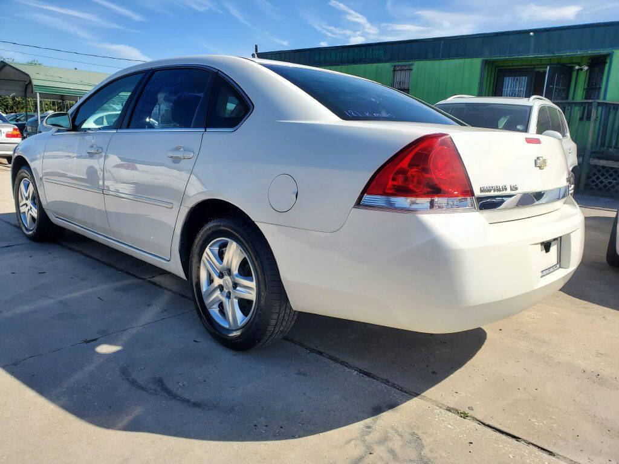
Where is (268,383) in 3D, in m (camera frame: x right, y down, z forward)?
(-0.20, 0.73, 2.34)

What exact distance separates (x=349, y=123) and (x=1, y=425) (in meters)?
1.94

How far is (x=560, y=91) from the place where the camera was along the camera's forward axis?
554 inches

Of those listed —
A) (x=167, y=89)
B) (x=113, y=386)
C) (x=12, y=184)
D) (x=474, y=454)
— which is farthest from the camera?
(x=12, y=184)

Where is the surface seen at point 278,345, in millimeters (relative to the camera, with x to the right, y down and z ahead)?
(-172, 638, 2740)

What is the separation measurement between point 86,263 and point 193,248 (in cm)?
182

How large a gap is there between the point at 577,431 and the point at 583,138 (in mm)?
11380

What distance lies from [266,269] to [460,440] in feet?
3.67

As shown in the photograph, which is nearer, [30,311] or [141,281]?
[30,311]

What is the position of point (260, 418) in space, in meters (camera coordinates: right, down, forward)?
(-0.21, 0.80, 2.07)

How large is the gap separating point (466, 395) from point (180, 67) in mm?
2552

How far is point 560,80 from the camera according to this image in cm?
1384

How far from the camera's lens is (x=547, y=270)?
7.64ft

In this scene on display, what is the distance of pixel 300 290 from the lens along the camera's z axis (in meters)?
2.25

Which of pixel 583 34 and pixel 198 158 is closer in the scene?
pixel 198 158

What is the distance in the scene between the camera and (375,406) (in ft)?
7.18

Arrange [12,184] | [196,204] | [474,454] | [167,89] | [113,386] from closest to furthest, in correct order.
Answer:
[474,454], [113,386], [196,204], [167,89], [12,184]

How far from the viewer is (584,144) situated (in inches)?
455

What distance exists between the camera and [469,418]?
2129 millimetres

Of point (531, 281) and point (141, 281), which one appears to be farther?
point (141, 281)

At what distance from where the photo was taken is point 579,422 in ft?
6.98

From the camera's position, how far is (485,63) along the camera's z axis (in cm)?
1447

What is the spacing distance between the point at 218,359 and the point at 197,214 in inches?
32.4
